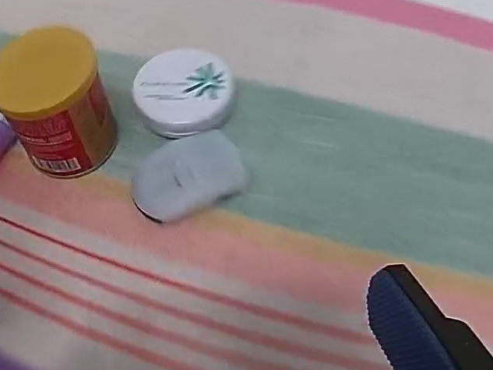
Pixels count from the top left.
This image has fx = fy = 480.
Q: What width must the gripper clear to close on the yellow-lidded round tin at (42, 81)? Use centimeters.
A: 4.7 cm or so.
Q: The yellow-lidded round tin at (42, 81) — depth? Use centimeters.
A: That's 21.4 cm.
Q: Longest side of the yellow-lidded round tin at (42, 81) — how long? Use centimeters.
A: 7.8 cm end to end.
